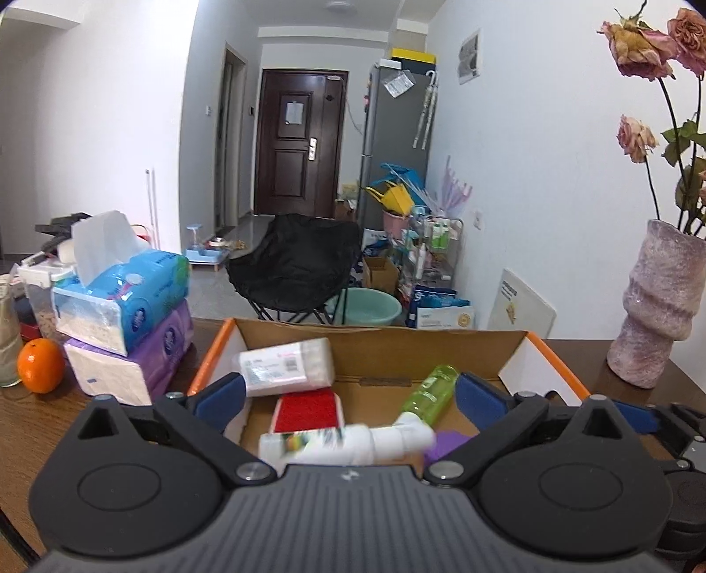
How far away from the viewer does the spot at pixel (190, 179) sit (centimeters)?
Its depth is about 238 cm.
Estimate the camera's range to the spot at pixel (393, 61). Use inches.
Looks like 89 in.
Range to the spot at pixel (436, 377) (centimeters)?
I'd say 31 cm.
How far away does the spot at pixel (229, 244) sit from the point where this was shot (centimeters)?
Looks like 281 cm.
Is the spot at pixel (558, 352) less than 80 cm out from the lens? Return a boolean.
True
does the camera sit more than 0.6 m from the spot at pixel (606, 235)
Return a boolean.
True
